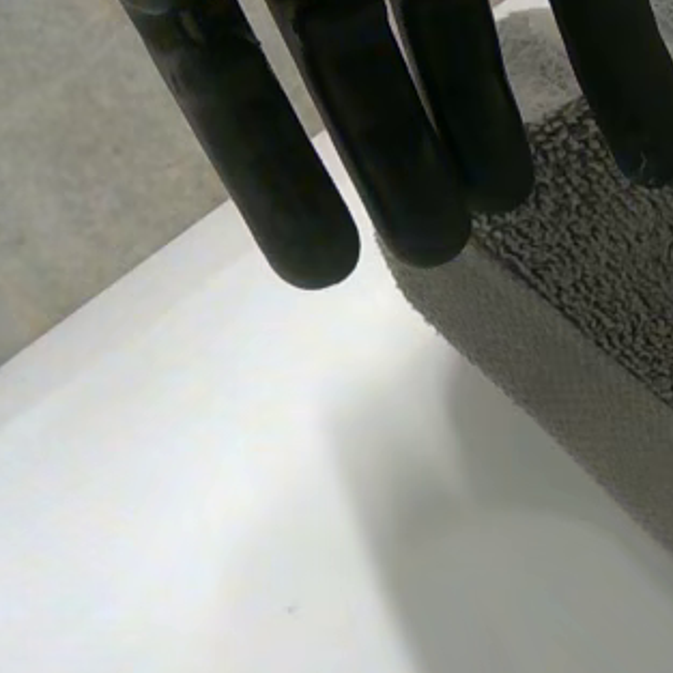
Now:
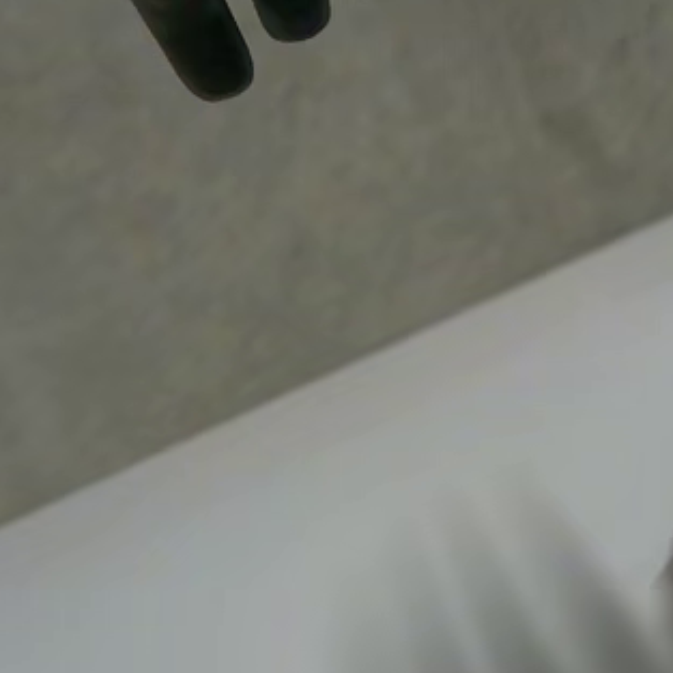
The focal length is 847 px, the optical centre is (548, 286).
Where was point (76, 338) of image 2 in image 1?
[56, 114]
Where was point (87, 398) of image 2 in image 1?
[88, 183]
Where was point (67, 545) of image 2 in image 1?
[123, 322]
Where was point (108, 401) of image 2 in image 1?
[113, 181]
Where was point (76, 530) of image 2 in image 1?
[125, 310]
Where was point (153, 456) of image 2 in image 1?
[180, 235]
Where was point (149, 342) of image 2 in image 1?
[140, 107]
